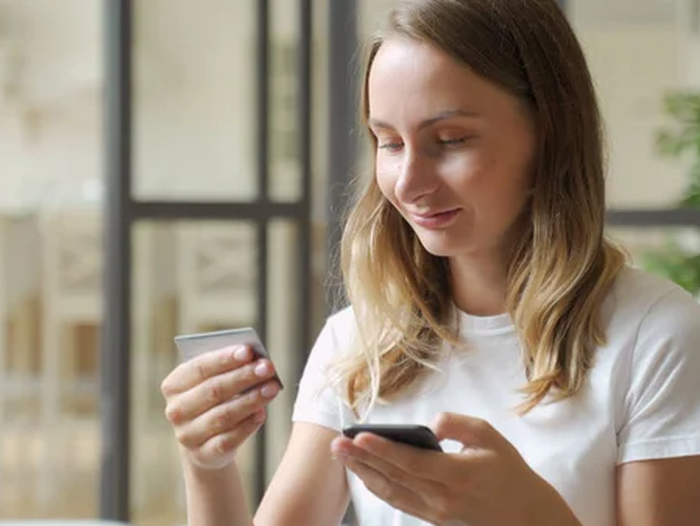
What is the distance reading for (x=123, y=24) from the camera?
2504 millimetres

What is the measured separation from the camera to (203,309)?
275 cm

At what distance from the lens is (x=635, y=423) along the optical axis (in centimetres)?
135

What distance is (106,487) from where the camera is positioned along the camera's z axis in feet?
8.40

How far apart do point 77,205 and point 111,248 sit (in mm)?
3872

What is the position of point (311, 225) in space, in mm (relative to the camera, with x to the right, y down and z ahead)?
(-74, -71, 2640)

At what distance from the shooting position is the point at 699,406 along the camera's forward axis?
1.34 metres

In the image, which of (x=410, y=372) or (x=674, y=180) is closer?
(x=410, y=372)

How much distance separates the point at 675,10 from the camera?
2.58m

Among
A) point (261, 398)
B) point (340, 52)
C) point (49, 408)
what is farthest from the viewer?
point (49, 408)

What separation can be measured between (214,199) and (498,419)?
131 centimetres

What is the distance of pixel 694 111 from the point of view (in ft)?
8.65

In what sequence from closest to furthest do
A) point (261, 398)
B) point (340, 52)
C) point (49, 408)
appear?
point (261, 398) → point (340, 52) → point (49, 408)

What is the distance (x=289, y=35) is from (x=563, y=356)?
1.36 metres

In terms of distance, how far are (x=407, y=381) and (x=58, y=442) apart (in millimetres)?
4408

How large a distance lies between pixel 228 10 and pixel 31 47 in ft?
15.4

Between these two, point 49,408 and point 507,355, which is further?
point 49,408

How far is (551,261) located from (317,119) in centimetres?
128

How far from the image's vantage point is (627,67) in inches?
103

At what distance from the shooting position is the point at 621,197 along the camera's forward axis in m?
2.59

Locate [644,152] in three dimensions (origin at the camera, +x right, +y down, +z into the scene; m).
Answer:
(0.56, -0.21, 2.63)

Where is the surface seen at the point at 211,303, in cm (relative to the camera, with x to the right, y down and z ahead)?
(-27, 8, 273)

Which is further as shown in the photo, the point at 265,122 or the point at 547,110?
the point at 265,122
